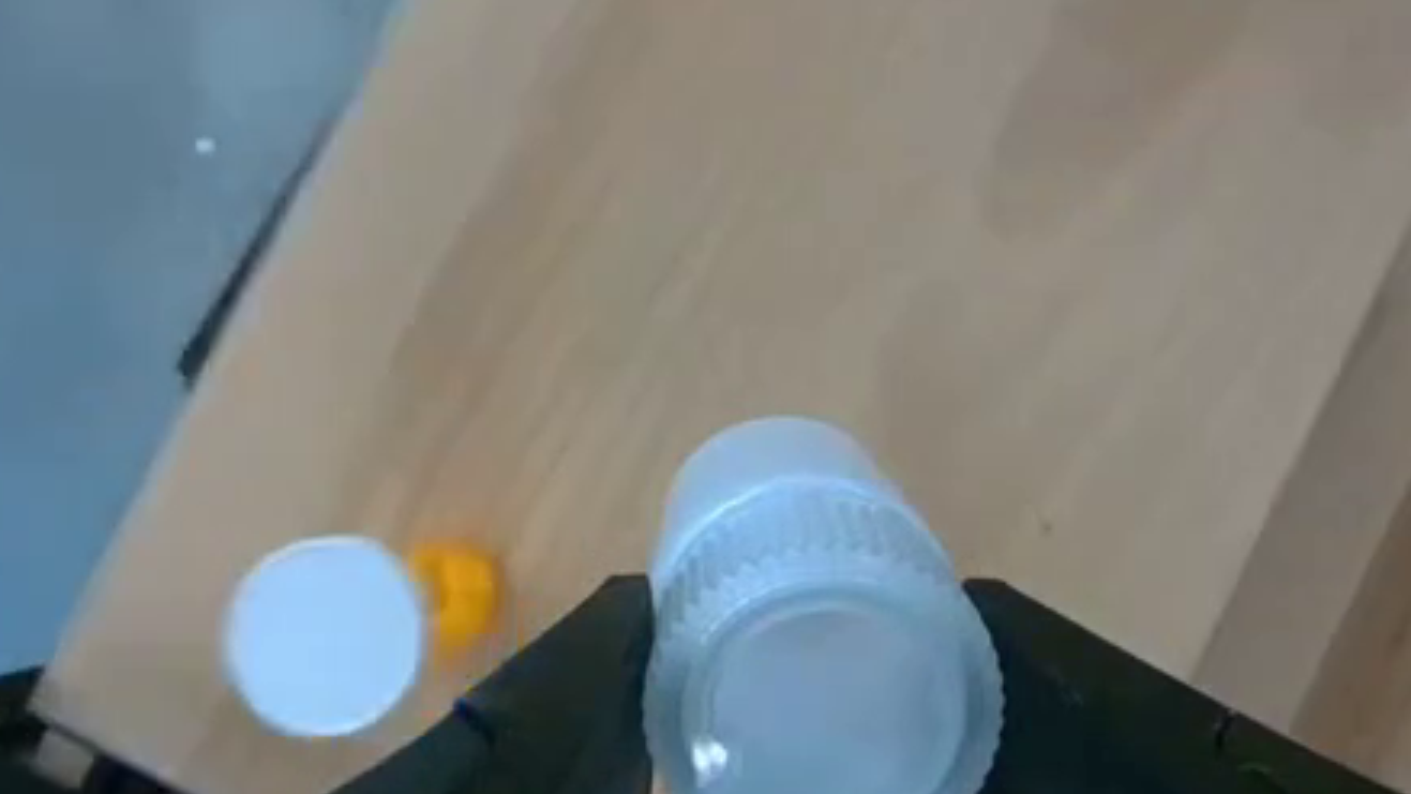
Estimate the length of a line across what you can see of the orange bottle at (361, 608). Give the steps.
Actual size ≈ 2.6 cm
Opposite edges: (361, 538), (361, 731)
Size in pixels = 731 − 538 = 193 px
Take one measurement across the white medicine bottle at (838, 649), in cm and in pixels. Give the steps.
Actual size ≈ 3.0 cm
Opposite edges: (654, 649), (994, 649)
Size in pixels = 994 − 654 = 340 px
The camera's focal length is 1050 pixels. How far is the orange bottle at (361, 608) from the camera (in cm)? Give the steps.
Distance from the camera = focal length × actual size / size in pixels = 1050 × 2.6 / 193 = 14.1 cm
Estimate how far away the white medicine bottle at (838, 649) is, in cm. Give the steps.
Distance from the camera = focal length × actual size / size in pixels = 1050 × 3.0 / 340 = 9.3 cm
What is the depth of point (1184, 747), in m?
0.069
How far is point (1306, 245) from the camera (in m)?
0.199
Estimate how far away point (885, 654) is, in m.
0.089
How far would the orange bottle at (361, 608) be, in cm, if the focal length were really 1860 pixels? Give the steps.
Distance from the camera = focal length × actual size / size in pixels = 1860 × 2.6 / 193 = 25.1 cm
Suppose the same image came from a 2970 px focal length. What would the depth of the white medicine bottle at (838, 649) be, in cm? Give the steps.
Distance from the camera = focal length × actual size / size in pixels = 2970 × 3.0 / 340 = 26.2 cm
